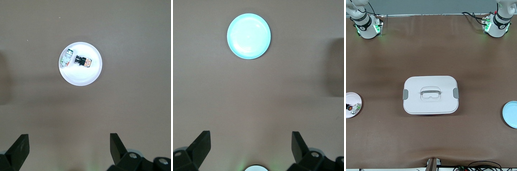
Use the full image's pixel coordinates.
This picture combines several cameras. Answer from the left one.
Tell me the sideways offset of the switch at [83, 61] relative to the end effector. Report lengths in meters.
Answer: Right 0.035 m
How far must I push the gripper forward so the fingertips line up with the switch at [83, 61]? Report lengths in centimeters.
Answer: 43.0 cm
